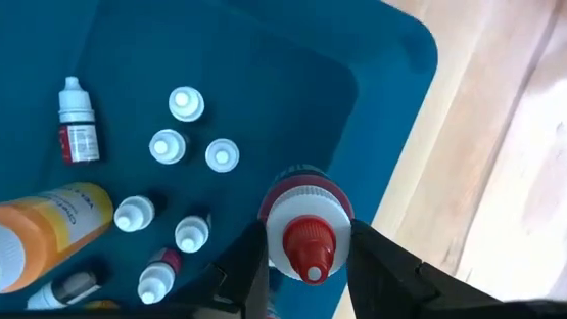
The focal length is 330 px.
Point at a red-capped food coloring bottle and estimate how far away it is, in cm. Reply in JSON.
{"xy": [306, 210], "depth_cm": 10.6}
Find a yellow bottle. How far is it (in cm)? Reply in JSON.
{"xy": [20, 235], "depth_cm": 12.5}
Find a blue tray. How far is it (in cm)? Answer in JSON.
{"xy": [311, 71], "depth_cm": 21.2}
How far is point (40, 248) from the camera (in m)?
0.130
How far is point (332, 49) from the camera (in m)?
0.206
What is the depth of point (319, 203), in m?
0.106
